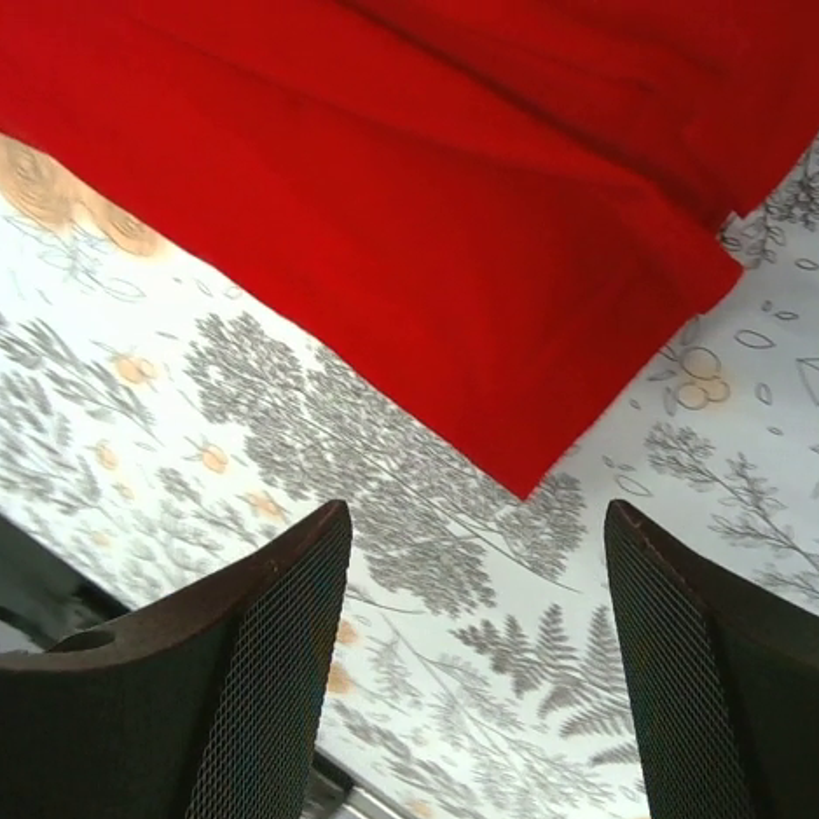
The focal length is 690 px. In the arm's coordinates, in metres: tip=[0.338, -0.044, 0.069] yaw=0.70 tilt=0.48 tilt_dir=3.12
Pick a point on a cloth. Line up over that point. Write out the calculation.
Cloth: pixel (479, 191)
Going straight down, the gripper lands at: (549, 400)
Gap right in the image ≈ -0.021 m
Gap up in the image ≈ 0.054 m
Image right, in the arm's axes = (cos(yaw), sin(yaw)) = (cos(0.70), sin(0.70)) = (0.765, 0.644)
Image up, in the arm's axes = (-sin(yaw), cos(yaw)) = (-0.644, 0.765)
Move = gap right × image right + gap up × image up = -0.021 × (0.765, 0.644) + 0.054 × (-0.644, 0.765) = (-0.051, 0.028) m
New position = tip + move = (0.338, -0.044) + (-0.051, 0.028) = (0.287, -0.016) m
Distance to move = √((-0.051)² + 0.028²) = 0.058 m
Lined up to begin with (within 0.02 m)? 0.058 ≥ 0.02, so no
